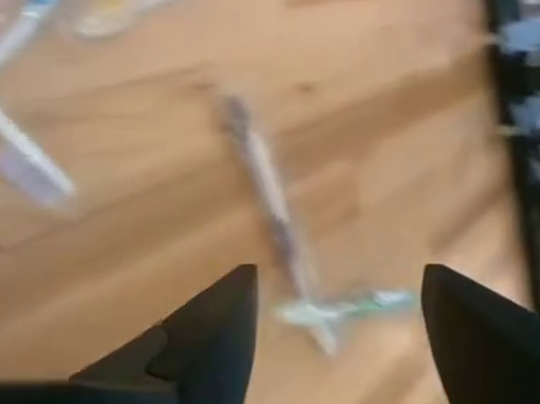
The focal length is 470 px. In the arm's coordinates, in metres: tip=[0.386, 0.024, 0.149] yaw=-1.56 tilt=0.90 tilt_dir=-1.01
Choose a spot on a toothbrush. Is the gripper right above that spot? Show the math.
Toothbrush: at (270, 213)
Going straight down, the gripper lands at: (79, 254)
Error right in the picture ~ 0.117 m
Error up in the picture ~ 0.021 m
Picture right, in the arm's axes = (cos(yaw), sin(yaw)) = (cos(-1.56), sin(-1.56)) = (0.011, -1.000)
Picture up, in the arm's axes = (-sin(yaw), cos(yaw)) = (1.000, 0.011)
Move = error right * picture right + error up * picture up = 0.117 * (0.011, -1.000) + 0.021 * (1.000, 0.011) = (0.022, -0.117) m
Target = tip + move = (0.386, 0.024) + (0.022, -0.117) = (0.408, -0.093) m
Length of the move = sqrt(0.022**2 + (-0.117)**2) = 0.119 m
Lined up (within 0.02 m)? 0.119 >= 0.02, so no
